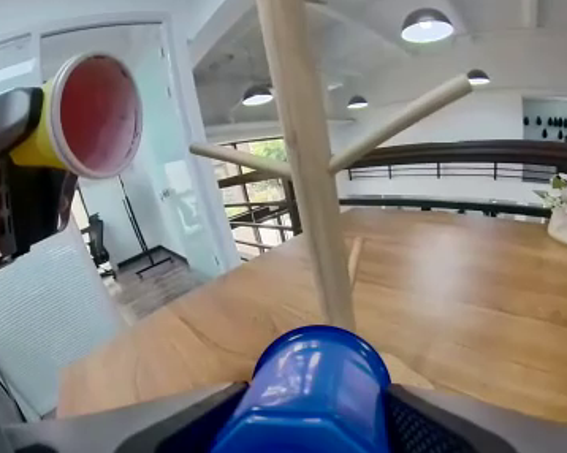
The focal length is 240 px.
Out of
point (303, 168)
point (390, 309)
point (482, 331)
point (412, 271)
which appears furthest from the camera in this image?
point (412, 271)

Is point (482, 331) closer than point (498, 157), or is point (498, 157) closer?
point (482, 331)

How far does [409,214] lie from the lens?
2.358 ft

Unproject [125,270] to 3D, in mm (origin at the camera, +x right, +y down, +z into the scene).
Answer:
(-2816, 675, 3902)

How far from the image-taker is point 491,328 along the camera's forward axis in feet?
0.709

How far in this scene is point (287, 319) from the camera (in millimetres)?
358

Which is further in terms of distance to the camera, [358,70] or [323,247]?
[358,70]

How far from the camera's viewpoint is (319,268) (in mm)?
121

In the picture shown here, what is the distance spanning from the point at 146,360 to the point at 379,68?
7.939 metres

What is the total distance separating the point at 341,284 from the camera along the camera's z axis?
0.401 ft

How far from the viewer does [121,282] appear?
3372mm

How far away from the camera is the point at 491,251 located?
38.5 centimetres

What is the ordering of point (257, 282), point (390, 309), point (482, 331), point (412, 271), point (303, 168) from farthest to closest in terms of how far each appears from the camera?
point (257, 282), point (412, 271), point (390, 309), point (482, 331), point (303, 168)

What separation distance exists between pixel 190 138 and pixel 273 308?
5.832 ft

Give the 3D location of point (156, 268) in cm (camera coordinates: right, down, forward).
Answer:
(-201.6, 60.0, 356.8)

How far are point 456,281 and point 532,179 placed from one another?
23.578 feet

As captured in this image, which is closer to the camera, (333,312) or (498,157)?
(333,312)

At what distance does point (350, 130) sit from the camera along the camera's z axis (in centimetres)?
734.0

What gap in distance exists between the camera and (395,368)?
0.690ft

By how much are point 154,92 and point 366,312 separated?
2.427 meters

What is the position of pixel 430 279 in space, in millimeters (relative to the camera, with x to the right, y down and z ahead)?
(255, 87, 359)

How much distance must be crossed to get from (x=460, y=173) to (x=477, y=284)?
7.090 metres

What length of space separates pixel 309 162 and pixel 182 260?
387.8cm
